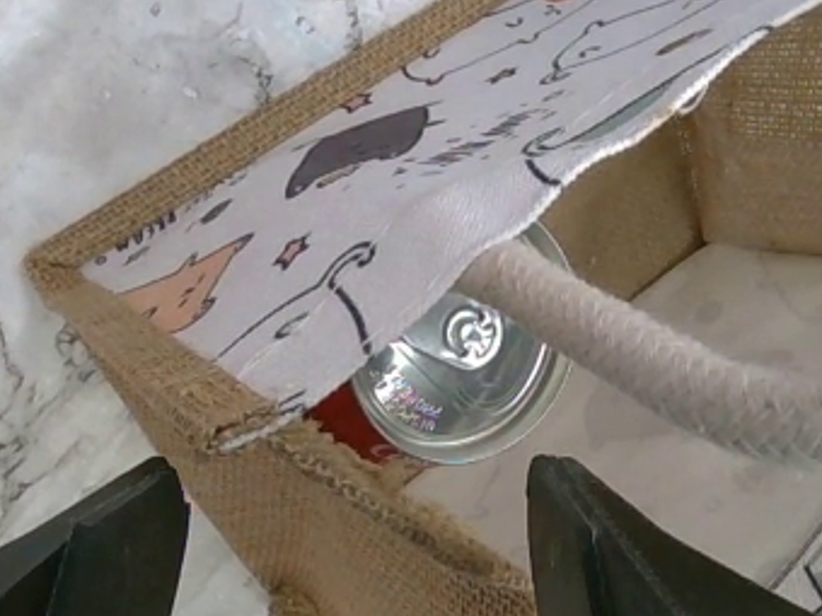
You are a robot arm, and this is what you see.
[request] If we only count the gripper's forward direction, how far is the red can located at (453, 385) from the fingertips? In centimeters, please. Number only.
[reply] 3.5
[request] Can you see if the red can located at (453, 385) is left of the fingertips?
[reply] no
